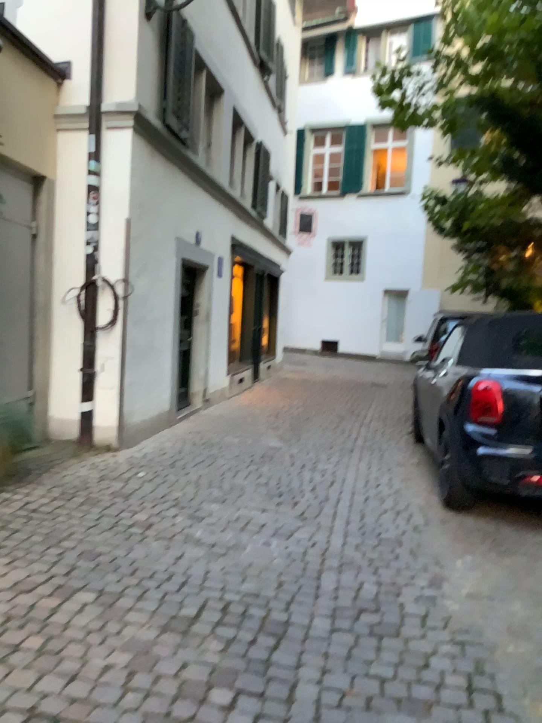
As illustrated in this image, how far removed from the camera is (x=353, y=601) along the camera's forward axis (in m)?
2.80

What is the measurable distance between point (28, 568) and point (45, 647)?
72cm

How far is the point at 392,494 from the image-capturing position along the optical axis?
15.0 feet

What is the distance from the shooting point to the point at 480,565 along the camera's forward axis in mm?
3270

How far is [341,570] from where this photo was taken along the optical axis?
10.3 feet

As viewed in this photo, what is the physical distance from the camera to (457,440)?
3957 millimetres

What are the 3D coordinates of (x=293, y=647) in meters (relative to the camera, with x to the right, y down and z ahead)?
(0.09, 1.17, 2.39)

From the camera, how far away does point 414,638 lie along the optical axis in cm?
249

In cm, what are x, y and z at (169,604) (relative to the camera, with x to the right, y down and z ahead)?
(-44, 111, 264)

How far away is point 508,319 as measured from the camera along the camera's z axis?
427 cm

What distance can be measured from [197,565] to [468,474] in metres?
1.88

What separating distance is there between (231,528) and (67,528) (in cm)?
95

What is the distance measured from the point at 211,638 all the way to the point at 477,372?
2526 millimetres

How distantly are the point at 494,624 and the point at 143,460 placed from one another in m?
3.13

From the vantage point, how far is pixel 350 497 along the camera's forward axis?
14.6ft

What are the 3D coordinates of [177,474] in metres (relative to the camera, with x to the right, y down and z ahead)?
(-0.72, 0.94, 4.66)

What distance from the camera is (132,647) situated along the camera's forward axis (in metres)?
2.29
